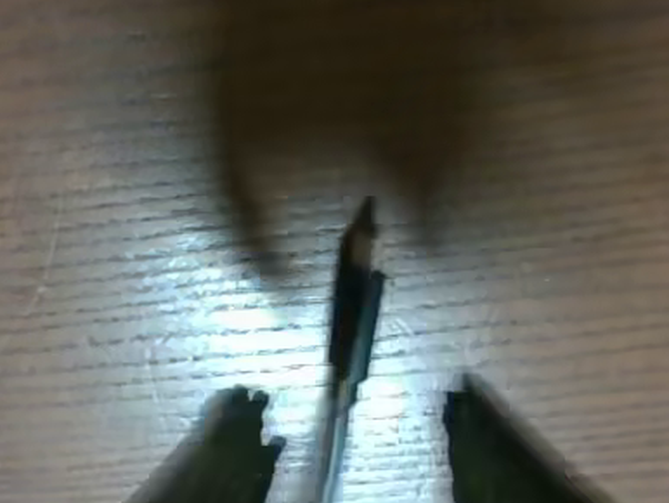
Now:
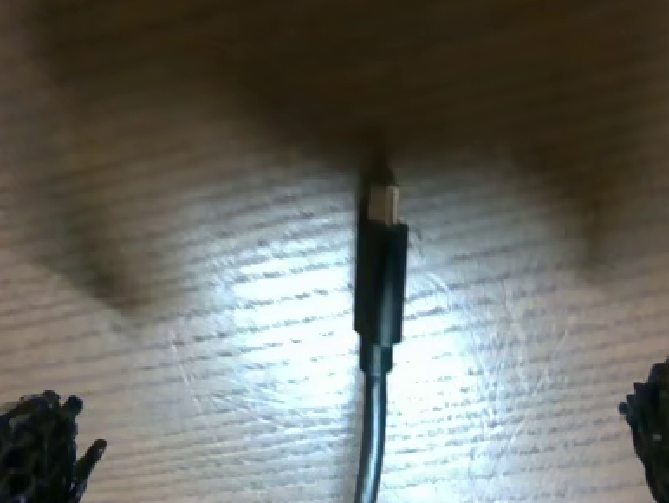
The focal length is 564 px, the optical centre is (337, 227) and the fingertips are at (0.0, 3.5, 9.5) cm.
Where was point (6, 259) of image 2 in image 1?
out of view
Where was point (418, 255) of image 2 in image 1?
[389, 301]
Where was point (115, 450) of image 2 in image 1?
[75, 461]
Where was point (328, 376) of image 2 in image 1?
[292, 405]
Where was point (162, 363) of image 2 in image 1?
[134, 380]
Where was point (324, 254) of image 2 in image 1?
[304, 292]
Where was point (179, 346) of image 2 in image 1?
[153, 365]
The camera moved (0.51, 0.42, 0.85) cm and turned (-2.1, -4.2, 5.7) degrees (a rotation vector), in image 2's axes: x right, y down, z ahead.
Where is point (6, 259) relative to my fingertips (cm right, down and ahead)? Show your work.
In image 1: out of view, so can't triangulate
Estimated depth ~ 11.2 cm
Right of the camera = (x - centre x) * depth / focal length = (6 - 337) * 11.2 / 564 = -6.6 cm
Down from the camera = (y - centre y) * depth / focal length = (259 - 227) * 11.2 / 564 = 0.6 cm
From the fingertips = (right, down, depth) - fingertips = (-6.6, 0.6, 11.2) - (0.0, 3.5, 9.5) = (-6.6, -2.9, 1.7) cm
Between the fingers? no
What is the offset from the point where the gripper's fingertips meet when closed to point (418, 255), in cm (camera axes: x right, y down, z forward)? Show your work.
In image 1: (389, 301)
Lens distortion: small
Corrected for the turn = (389, 301) rotated by (2.1, 4.2, -5.7) degrees = (437, 273)
Parallax in x = 437 - 418 = 19 px
Pixels from centre = 437 - 337 = 100 px
Depth = (focal length * move right - pixels from centre * move ahead) / parallax = (564 * 0.51 - 100 * 0.85) / 19 = (287.64 - 85) / 19 = 202.64 / 19 = 10.7 cm
Right of the camera = (x - centre x) * depth / focal length = (418 - 337) * 10.7 / 564 = 1.5 cm
Down from the camera = (y - centre y) * depth / focal length = (255 - 227) * 10.7 / 564 = 0.5 cm
From the fingertips = (right, down, depth) - fingertips = (1.5, 0.5, 10.7) - (0.0, 3.5, 9.5) = (1.5, -3.0, 1.2) cm
Between the fingers? no
